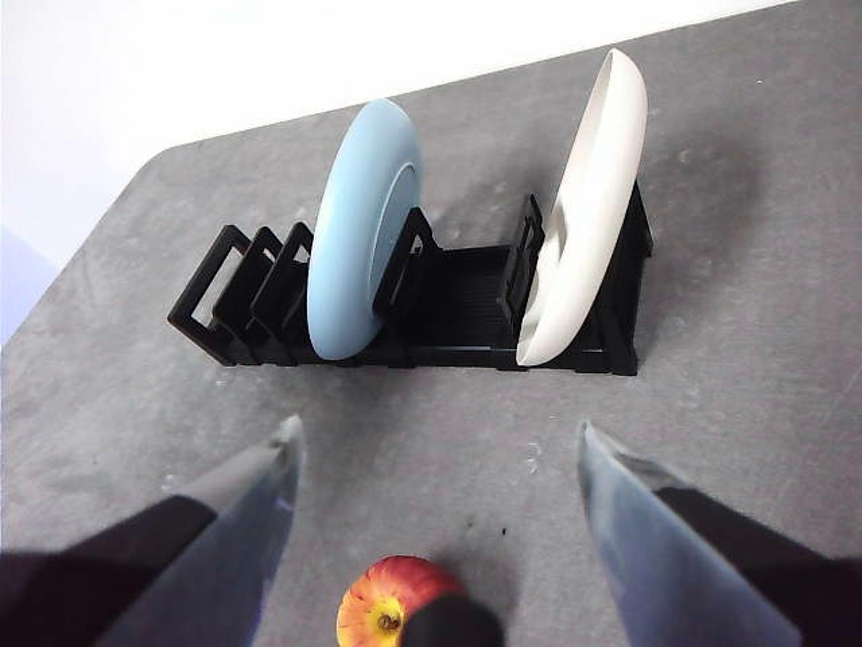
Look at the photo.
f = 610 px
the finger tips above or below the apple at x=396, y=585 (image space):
above
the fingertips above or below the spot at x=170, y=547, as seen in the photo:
above
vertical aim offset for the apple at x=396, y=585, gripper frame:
17.7 centimetres down
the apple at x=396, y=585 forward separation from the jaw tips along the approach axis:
13.8 centimetres
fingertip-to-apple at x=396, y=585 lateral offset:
2.4 centimetres to the left
